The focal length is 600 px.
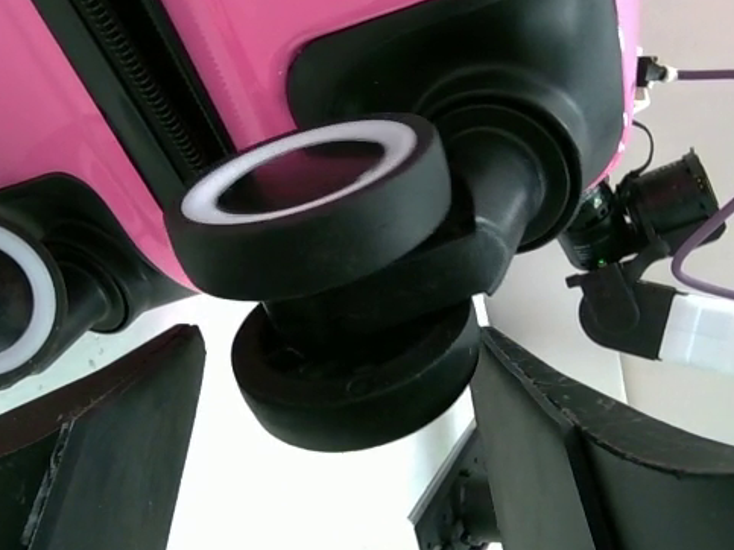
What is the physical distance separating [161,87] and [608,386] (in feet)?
2.558

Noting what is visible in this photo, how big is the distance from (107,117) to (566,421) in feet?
0.440

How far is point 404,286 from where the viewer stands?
0.111 meters

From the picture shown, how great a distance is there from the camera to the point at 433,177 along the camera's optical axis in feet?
0.335

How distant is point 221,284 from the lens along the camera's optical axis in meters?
0.099

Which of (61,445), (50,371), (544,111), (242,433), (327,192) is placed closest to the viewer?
(61,445)

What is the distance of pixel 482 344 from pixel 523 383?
26 millimetres

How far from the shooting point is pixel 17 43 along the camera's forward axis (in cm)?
15.2

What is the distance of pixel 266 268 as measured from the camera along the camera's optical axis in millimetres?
95

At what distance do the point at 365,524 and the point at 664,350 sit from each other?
0.260 m

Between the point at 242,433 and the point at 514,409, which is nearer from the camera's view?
the point at 514,409

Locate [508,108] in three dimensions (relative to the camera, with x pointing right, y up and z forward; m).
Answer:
(0.032, 0.037, 0.134)

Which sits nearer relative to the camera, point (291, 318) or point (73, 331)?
point (291, 318)

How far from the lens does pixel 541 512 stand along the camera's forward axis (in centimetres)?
8.9

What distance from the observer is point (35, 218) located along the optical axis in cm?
20.1

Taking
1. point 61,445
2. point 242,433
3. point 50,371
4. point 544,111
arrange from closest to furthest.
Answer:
1. point 61,445
2. point 544,111
3. point 50,371
4. point 242,433

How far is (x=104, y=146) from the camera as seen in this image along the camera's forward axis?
0.536ft

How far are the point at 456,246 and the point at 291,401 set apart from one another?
4.2cm

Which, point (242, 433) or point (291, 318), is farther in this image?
point (242, 433)

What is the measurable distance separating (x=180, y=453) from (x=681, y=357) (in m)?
0.428

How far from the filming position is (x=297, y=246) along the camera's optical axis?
0.306ft

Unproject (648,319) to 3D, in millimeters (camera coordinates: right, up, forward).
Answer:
(215, -34, 457)

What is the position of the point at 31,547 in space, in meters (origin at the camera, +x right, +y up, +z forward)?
(-0.040, -0.033, 0.070)
